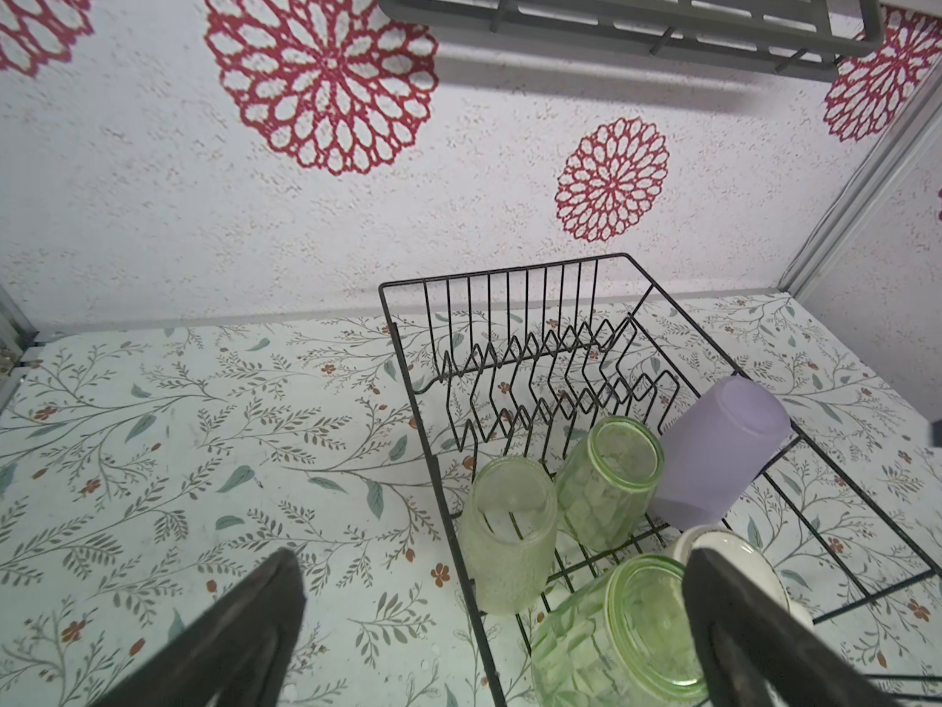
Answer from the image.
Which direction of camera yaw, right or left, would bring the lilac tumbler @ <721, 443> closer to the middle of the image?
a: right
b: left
a: right
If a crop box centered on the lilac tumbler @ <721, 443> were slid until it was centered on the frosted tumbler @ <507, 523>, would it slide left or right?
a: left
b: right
a: left
